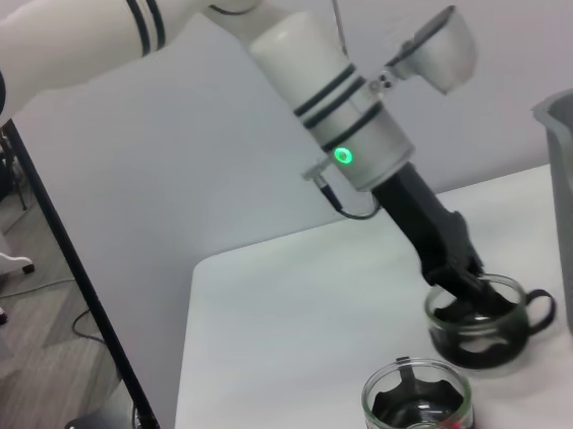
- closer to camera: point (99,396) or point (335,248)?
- point (335,248)
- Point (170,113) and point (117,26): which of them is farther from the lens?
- point (170,113)
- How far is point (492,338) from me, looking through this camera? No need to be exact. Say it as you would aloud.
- nineteen inches
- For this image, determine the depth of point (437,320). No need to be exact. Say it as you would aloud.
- twenty inches
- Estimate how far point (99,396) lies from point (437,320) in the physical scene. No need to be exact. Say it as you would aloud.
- sixty inches
